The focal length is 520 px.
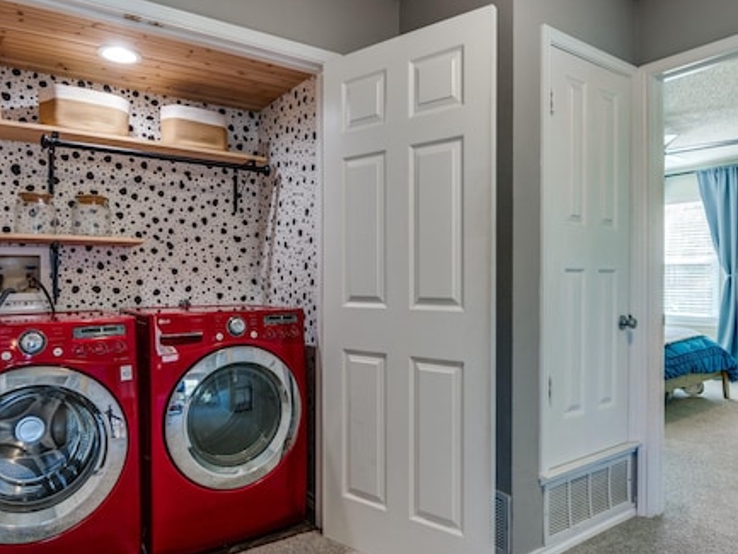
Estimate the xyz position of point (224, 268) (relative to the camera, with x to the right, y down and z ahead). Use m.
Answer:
(-0.83, -0.05, 2.93)

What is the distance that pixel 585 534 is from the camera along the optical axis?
7.60 feet

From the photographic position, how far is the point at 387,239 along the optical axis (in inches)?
81.2

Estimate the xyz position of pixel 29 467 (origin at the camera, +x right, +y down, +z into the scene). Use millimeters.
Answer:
(-1214, 683, 1798)

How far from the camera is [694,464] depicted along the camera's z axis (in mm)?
3284

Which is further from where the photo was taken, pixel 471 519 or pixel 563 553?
pixel 563 553

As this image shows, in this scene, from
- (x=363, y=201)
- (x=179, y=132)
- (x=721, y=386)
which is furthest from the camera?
(x=721, y=386)

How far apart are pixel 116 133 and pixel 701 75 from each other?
12.4 ft

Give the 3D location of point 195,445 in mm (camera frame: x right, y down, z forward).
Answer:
(-724, 702, 2112)

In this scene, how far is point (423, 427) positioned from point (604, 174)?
57.1 inches

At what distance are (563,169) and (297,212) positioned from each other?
1273mm

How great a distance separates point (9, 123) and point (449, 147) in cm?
177

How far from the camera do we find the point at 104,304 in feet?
8.44

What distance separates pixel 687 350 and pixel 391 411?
377 centimetres

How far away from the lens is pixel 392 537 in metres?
2.06

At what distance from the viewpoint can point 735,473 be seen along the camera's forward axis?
3.14 m

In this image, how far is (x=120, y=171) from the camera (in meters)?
2.61

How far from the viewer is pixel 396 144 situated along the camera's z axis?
204cm

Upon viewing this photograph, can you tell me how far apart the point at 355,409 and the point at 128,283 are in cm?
137

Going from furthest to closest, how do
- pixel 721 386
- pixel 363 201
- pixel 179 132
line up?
pixel 721 386
pixel 179 132
pixel 363 201

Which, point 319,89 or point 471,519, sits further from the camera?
point 319,89

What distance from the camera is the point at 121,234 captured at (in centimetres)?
262

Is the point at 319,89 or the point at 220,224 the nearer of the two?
the point at 319,89
